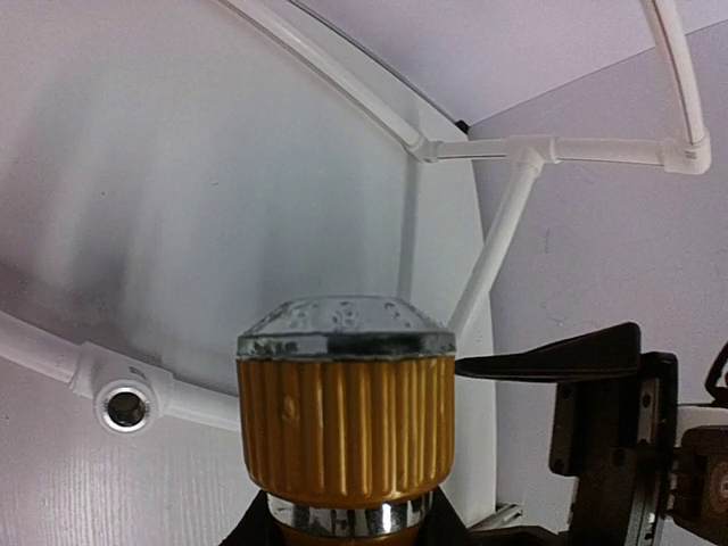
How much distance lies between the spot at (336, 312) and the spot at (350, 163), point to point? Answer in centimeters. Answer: They're about 40.5cm apart.
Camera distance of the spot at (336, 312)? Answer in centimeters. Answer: It's roughly 6.6cm from the lens.
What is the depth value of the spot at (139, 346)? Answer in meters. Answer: The spot at (139, 346) sits about 0.240m away.
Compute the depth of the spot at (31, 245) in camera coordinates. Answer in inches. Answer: It's about 7.8in away.
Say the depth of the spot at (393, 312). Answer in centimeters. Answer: 6.7cm or so.
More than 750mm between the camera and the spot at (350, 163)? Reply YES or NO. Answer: NO
